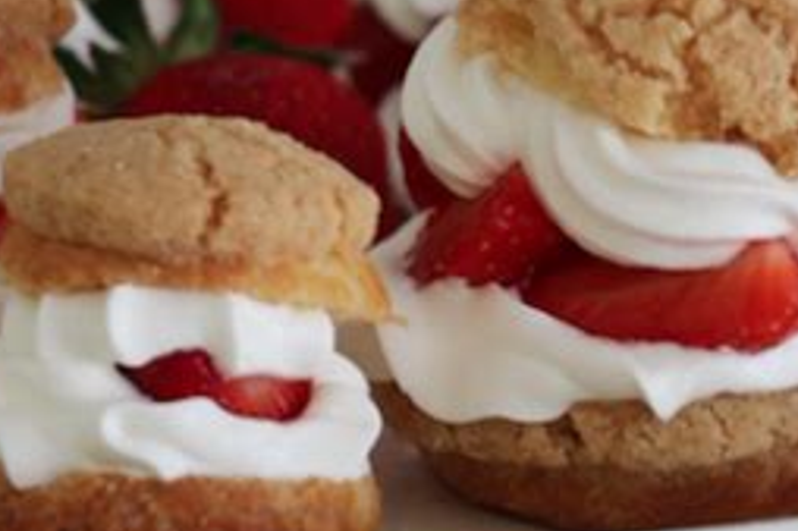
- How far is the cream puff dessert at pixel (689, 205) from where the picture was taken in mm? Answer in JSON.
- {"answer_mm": 666}
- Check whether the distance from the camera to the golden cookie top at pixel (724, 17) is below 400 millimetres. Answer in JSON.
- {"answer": false}
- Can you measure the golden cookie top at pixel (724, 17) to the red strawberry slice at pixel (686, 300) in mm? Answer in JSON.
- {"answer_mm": 34}
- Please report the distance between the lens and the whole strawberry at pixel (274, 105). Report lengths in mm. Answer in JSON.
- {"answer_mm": 734}
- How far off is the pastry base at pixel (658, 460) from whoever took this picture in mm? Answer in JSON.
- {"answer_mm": 669}
